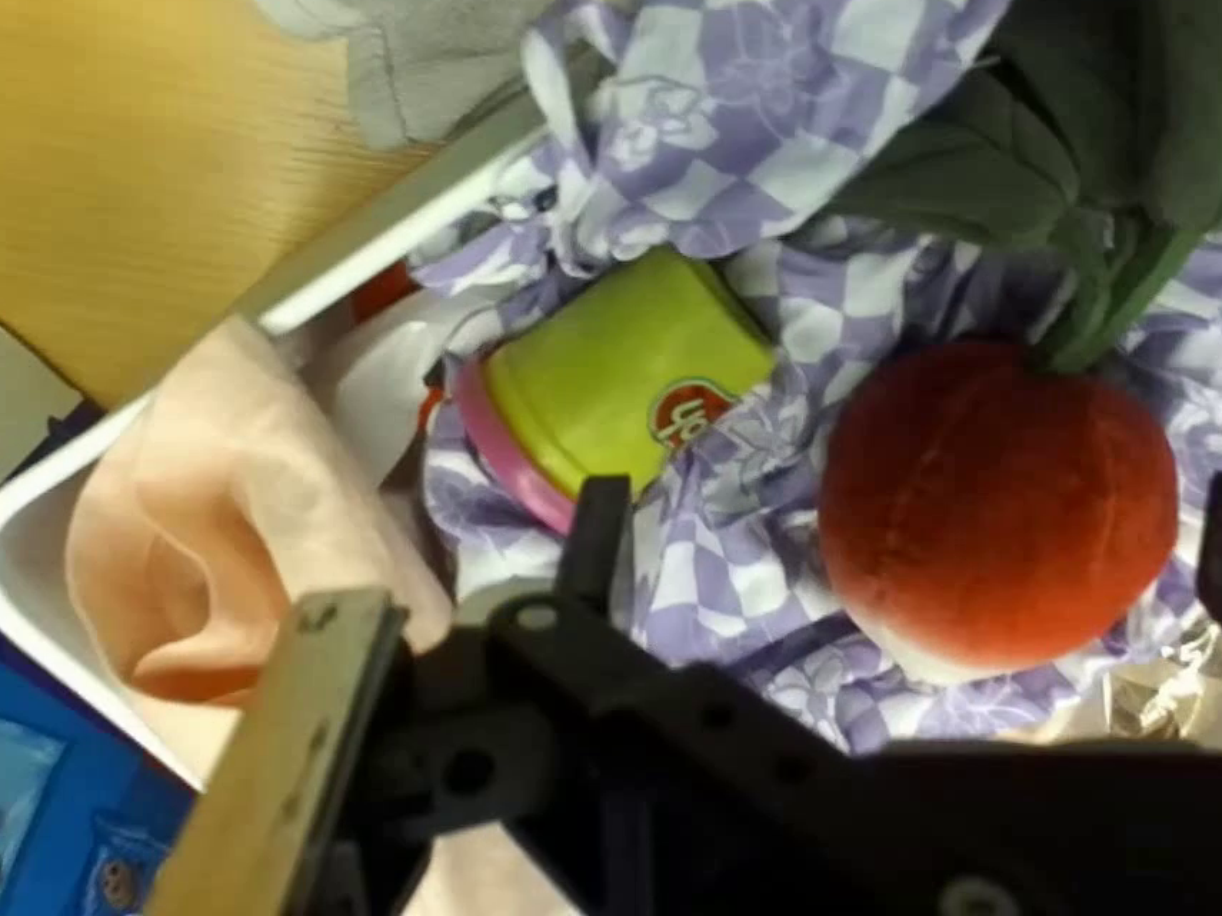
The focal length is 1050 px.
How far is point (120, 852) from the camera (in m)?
0.294
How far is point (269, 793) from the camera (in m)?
0.084
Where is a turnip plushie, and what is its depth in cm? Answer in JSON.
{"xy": [995, 503], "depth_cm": 20.4}
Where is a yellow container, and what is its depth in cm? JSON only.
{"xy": [616, 366], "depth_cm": 21.3}
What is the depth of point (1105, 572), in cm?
20.8
